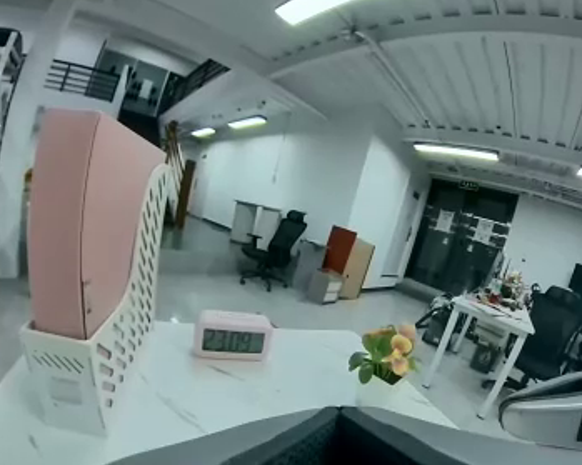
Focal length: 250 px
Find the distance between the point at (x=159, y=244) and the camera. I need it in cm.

I'd estimate 43.7 centimetres.

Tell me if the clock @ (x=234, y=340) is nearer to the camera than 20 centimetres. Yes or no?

No

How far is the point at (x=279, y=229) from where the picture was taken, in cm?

I'd estimate 355.5 centimetres.

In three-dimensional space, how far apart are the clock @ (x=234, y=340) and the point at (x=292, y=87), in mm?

Around 3854 millimetres, point to point.

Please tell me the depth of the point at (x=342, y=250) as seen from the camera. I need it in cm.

It's roughly 323.6 centimetres from the lens.

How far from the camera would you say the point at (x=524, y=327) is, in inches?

The depth is 44.0 inches.

